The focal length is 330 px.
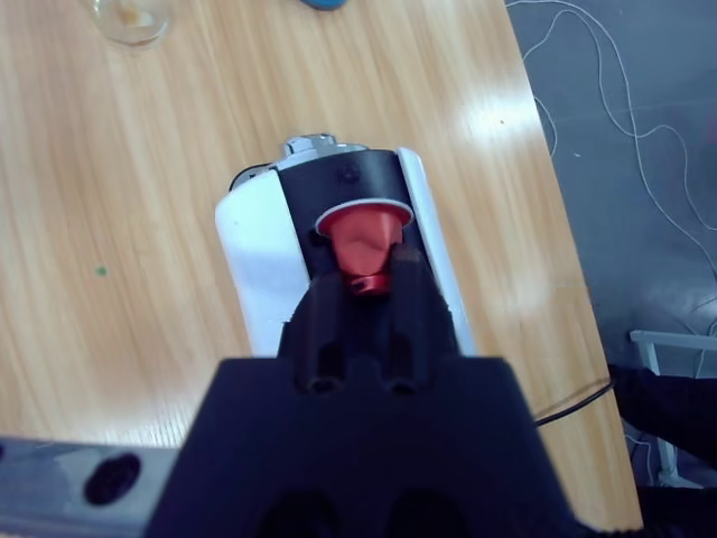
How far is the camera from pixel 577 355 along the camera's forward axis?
1.430 feet

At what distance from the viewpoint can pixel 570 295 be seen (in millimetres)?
439

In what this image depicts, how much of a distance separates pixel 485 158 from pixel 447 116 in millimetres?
69

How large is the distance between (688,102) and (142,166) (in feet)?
8.427

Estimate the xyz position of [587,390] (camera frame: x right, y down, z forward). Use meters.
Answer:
(0.291, 0.141, 0.438)

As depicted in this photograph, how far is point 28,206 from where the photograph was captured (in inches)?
10.50

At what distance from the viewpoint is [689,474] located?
1474 millimetres

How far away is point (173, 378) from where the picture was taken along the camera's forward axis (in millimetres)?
293

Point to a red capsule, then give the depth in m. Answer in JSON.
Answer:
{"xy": [361, 250], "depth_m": 0.107}

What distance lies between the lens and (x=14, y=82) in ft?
0.873

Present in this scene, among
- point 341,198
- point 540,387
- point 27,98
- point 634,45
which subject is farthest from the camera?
point 634,45

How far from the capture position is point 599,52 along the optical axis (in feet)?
5.050

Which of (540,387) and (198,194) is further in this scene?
(540,387)

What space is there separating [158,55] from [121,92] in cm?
5.0

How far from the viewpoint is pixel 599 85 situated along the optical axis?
1525 mm

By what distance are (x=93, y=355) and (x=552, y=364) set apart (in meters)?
0.490

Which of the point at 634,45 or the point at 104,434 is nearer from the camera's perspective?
the point at 104,434

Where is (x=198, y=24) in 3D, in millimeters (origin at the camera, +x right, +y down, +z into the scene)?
(-163, -251, 316)
